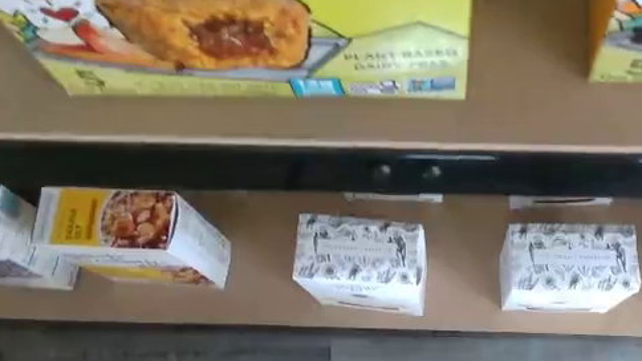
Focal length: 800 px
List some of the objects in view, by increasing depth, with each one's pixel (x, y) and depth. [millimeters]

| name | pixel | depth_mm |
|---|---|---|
| white patterned box | [543, 267] | 767 |
| white and yellow box | [143, 235] | 771 |
| white patterned box | [354, 263] | 772 |

